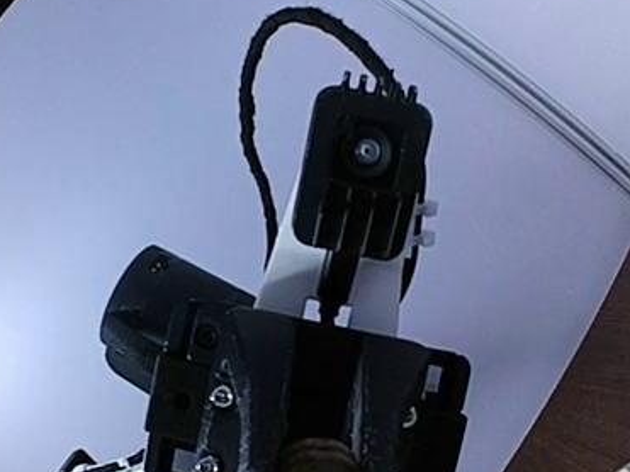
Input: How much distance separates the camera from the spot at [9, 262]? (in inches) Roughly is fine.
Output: 27 inches
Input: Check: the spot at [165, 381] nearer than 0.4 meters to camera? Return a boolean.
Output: true
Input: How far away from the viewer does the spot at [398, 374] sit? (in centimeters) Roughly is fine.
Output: 15 centimeters
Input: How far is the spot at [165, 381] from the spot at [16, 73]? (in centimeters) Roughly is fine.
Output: 71 centimeters
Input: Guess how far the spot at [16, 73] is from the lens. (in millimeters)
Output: 712 millimeters
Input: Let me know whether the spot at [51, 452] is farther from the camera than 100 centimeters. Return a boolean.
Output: false
